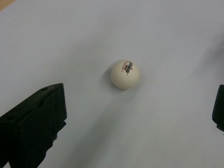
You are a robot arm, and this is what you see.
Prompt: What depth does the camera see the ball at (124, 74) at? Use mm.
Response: Estimated at 191 mm.

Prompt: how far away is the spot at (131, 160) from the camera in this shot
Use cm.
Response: Looks like 19.4 cm.

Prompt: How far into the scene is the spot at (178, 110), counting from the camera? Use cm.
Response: Around 21.8 cm.

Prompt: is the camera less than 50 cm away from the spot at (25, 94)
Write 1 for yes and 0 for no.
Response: 1

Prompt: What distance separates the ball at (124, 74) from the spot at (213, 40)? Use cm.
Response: About 19.5 cm.

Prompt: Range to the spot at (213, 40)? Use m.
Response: I'd say 0.260 m.

